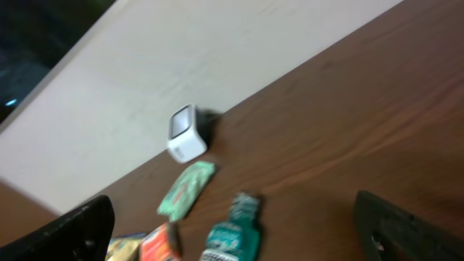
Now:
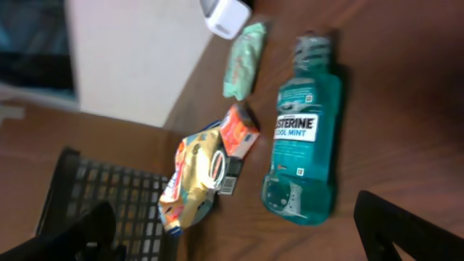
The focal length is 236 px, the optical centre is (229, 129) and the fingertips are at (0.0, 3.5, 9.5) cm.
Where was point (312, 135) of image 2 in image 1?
out of view
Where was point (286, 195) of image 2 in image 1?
out of view
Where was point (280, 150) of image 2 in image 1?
out of view
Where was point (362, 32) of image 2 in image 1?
[279, 205]
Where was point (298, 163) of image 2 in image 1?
out of view
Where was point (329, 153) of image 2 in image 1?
out of view
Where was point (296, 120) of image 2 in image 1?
[220, 259]
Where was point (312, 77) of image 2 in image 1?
[240, 226]
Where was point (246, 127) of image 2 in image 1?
[170, 249]
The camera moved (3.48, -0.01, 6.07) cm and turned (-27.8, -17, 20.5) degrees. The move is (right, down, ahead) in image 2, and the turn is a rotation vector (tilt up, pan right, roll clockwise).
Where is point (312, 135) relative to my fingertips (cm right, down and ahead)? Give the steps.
Same point in image 1: out of view, so can't triangulate
Estimated depth ≈ 19.9 cm
Right of the camera = (x − centre x) × depth / focal length = (312 − 229) × 19.9 / 236 = 7.0 cm
Down from the camera = (y − centre y) × depth / focal length = (135 − 129) × 19.9 / 236 = 0.5 cm
From the fingertips = (right, down, depth) − fingertips = (7.0, 0.5, 19.9) − (0.0, 3.5, 9.5) = (7.0, -3.0, 10.4) cm
Between the fingers? no
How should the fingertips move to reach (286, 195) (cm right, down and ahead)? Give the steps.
Same point in image 1: out of view, so can't triangulate
Estimated depth ≈ 20.4 cm
Right of the camera = (x − centre x) × depth / focal length = (286 − 229) × 20.4 / 236 = 4.9 cm
Down from the camera = (y − centre y) × depth / focal length = (195 − 129) × 20.4 / 236 = 5.7 cm
From the fingertips = (right, down, depth) − fingertips = (4.9, 5.7, 20.4) − (0.0, 3.5, 9.5) = (4.9, 2.2, 10.9) cm
Between the fingers? no
